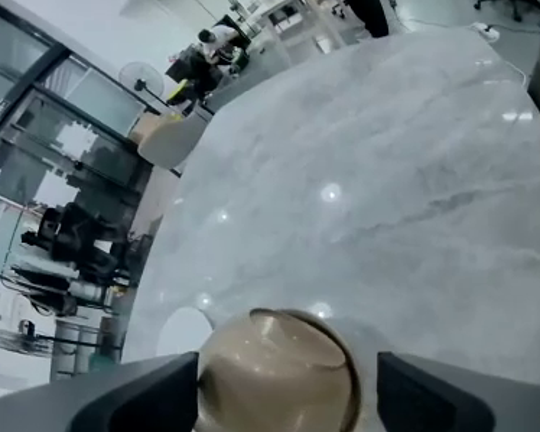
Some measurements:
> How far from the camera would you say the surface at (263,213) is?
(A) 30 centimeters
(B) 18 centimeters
(A) 30 centimeters
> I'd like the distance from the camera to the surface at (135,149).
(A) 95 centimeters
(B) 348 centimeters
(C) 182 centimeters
(B) 348 centimeters
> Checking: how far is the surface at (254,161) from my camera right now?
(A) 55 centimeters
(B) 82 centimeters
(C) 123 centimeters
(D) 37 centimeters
(D) 37 centimeters
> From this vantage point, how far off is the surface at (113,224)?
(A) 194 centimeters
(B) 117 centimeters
(A) 194 centimeters
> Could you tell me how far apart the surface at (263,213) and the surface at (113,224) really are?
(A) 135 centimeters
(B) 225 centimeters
(B) 225 centimeters
